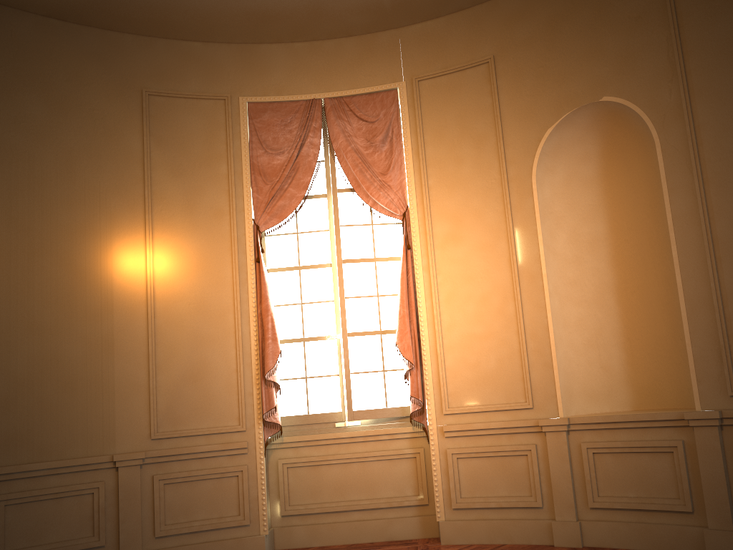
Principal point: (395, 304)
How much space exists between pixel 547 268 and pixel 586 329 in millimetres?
573

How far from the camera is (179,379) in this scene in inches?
194

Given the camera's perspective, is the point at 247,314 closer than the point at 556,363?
No

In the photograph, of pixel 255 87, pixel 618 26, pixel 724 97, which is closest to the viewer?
pixel 724 97

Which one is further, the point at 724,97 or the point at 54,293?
the point at 54,293

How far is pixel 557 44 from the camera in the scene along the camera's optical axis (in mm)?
4840

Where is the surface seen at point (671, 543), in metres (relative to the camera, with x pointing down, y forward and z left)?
(1.53, 4.07, -1.77)

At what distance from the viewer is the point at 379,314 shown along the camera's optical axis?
5322 millimetres

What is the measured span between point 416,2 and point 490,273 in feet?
7.47

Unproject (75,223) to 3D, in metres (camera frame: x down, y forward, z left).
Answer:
(-0.61, 4.79, 2.42)

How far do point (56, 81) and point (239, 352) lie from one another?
2.51 meters

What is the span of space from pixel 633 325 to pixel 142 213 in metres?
3.91

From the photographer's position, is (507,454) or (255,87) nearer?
(507,454)

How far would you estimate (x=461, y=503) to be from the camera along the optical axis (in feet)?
15.8

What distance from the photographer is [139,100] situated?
17.0 feet

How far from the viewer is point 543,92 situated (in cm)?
488

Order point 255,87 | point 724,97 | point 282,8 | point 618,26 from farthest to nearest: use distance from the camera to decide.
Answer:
point 255,87, point 282,8, point 618,26, point 724,97

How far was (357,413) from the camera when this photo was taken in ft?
16.9

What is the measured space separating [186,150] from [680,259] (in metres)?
3.87

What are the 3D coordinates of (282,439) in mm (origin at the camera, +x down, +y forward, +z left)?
(1109, 5217, 932)

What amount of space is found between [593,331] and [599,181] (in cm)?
119

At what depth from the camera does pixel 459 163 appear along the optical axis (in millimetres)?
5147

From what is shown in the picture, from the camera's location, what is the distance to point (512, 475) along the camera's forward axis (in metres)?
4.73
